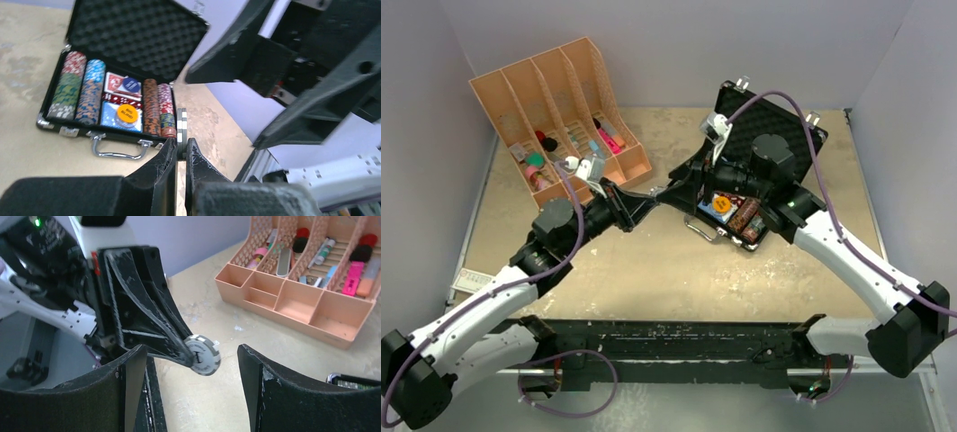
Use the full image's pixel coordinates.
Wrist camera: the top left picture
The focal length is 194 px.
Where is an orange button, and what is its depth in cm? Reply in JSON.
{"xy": [126, 113], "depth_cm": 43.4}
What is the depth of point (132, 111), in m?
0.447
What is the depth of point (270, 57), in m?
0.180
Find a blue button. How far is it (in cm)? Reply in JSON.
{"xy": [131, 84], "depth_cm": 49.9}
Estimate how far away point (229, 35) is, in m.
0.162
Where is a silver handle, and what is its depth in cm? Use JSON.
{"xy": [118, 155], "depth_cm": 39.8}
